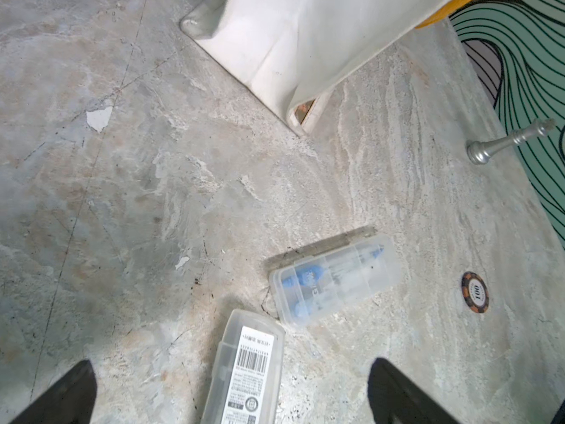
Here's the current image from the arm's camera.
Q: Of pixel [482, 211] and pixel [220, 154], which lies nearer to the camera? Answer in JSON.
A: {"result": "pixel [220, 154]"}
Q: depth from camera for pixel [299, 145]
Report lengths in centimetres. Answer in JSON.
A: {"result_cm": 27.4}
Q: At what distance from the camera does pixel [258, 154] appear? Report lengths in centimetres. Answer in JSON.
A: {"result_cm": 24.6}
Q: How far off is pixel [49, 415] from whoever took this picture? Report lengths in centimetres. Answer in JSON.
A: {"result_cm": 6.2}
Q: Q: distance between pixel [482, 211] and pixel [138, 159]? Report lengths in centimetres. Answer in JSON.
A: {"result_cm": 41.3}
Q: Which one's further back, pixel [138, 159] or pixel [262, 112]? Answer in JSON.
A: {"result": "pixel [262, 112]"}
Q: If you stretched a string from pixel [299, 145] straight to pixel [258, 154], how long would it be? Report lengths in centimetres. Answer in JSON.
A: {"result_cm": 4.7}
